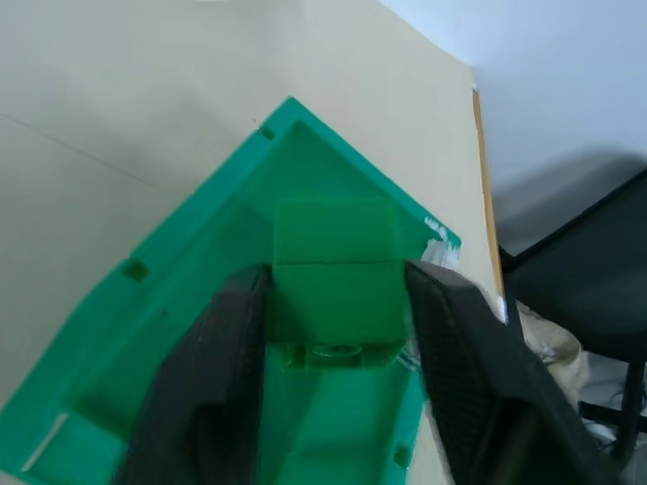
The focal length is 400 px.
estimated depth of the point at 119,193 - 22.0cm
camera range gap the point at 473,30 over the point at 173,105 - 26.0cm
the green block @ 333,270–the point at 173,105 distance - 21.9cm
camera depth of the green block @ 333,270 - 9.7cm
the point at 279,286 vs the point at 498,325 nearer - The point at 498,325
